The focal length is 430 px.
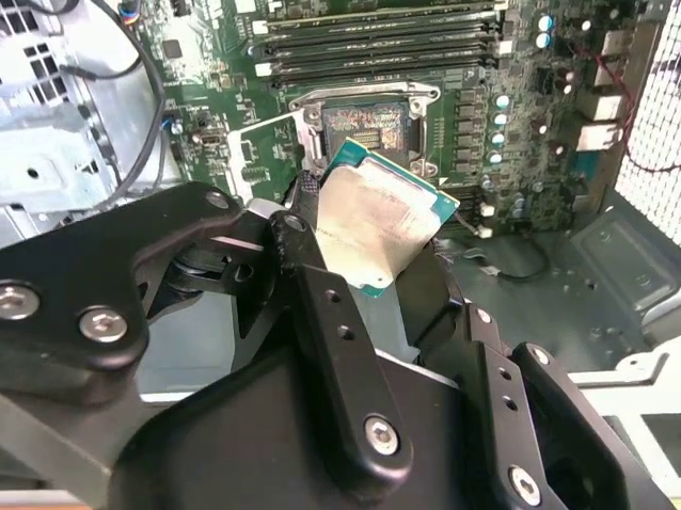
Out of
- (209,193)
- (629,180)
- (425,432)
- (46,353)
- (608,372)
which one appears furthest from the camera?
(629,180)

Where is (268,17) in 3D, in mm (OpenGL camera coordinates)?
(-45, 147, -259)

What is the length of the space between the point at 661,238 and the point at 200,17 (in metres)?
0.305

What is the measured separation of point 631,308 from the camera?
0.234 meters

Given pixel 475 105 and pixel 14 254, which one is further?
pixel 475 105

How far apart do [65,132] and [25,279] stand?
201 mm

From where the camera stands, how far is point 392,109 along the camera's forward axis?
0.943 ft

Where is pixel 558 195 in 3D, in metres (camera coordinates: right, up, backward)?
(0.170, 0.046, -0.328)

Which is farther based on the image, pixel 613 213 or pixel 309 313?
pixel 613 213

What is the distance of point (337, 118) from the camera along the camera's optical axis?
29.1cm

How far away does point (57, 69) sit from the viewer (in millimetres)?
283

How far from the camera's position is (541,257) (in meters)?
0.320

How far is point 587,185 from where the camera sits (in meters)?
0.309

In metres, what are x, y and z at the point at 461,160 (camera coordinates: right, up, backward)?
(0.089, 0.069, -0.310)

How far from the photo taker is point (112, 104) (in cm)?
30.5

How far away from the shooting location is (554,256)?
0.316 meters

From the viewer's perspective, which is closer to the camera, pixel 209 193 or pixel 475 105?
pixel 209 193

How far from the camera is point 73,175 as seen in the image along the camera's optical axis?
23.4 centimetres

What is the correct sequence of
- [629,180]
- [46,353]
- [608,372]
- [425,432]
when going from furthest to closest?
[629,180] → [608,372] → [425,432] → [46,353]

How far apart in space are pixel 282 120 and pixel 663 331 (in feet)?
0.851

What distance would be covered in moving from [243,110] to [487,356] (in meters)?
0.254

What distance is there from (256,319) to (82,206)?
0.199 metres

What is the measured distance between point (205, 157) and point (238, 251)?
234 millimetres
